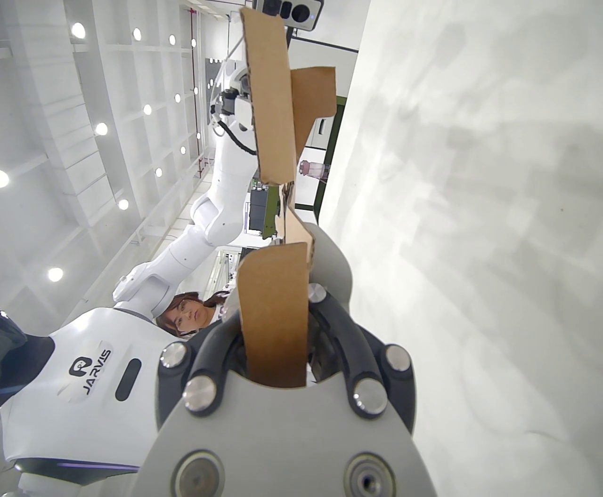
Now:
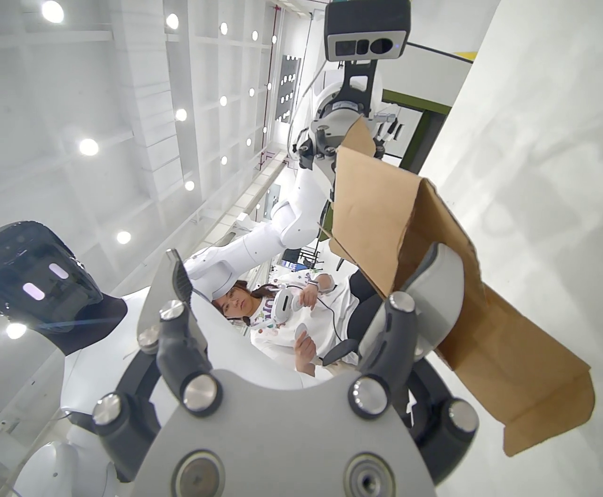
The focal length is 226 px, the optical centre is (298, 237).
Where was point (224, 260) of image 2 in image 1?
[154, 274]
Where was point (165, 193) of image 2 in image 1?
[96, 217]
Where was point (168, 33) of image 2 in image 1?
[75, 43]
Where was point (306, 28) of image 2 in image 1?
[225, 30]
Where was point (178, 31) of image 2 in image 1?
[86, 41]
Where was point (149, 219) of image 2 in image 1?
[82, 249]
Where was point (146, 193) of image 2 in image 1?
[73, 220]
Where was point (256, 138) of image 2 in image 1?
[191, 145]
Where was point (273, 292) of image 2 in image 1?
[225, 298]
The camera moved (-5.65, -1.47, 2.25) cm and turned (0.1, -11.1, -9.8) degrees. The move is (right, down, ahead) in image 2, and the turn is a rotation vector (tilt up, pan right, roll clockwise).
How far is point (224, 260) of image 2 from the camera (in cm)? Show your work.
In image 1: (154, 274)
Lens distortion: small
Without the rotation = (154, 274) rotated by (-0.1, 11.1, 9.8) degrees = (206, 252)
Shift in x = 206 − 224 = -18 px
Pixels from centre = 206 − 298 = -92 px
Depth = (focal length × move right − pixels from centre × move ahead) / shift = (226 × (-5.65) − (-92) × 2.25) / (-18) = (-1276.9 − (-207)) / (-18) = -1069.9 / (-18) = 59.4 cm
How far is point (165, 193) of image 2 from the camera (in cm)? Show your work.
In image 1: (96, 217)
Lens distortion: too large to triangulate
Estimated depth ≈ 467.0 cm
